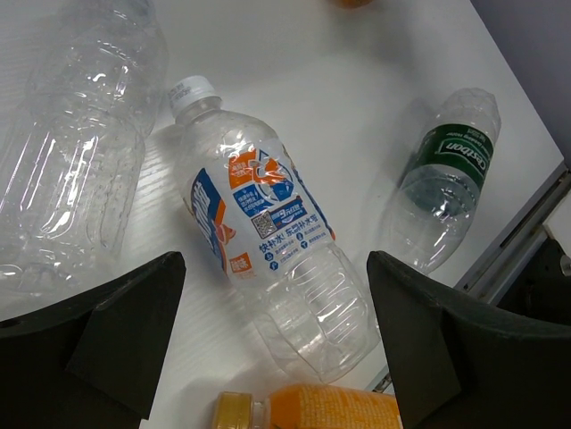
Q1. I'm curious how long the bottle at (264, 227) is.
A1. Roughly 19.2 centimeters.

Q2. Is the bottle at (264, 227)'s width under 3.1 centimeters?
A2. No.

